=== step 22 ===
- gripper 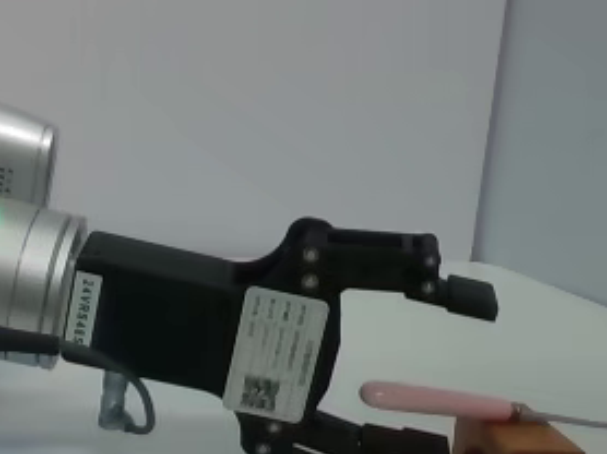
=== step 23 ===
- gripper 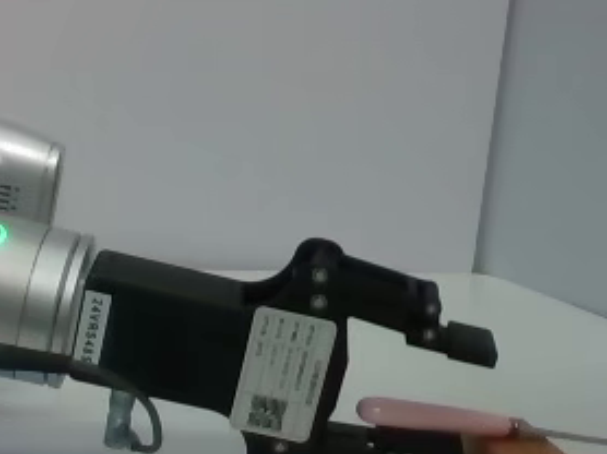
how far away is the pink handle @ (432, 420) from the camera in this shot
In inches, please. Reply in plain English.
Roughly 19.2in.
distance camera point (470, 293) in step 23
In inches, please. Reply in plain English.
I'd say 37.0in.
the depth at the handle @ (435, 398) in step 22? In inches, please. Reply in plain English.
19.3in from the camera.
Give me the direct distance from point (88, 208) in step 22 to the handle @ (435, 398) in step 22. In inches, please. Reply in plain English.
Around 17.9in, point to point.
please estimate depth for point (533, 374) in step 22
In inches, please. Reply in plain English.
27.6in from the camera.
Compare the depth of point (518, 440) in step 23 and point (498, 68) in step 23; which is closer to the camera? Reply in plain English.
Point (518, 440) in step 23 is closest.
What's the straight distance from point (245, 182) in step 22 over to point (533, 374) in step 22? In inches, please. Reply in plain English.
That's roughly 12.0in.
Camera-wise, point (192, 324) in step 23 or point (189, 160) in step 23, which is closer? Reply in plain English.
Going with point (192, 324) in step 23.
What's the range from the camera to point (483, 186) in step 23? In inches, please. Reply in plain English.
Maybe 39.7in.
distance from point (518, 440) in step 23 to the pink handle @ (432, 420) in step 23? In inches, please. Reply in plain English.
Looks like 1.4in.
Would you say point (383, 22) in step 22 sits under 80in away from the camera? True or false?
True.
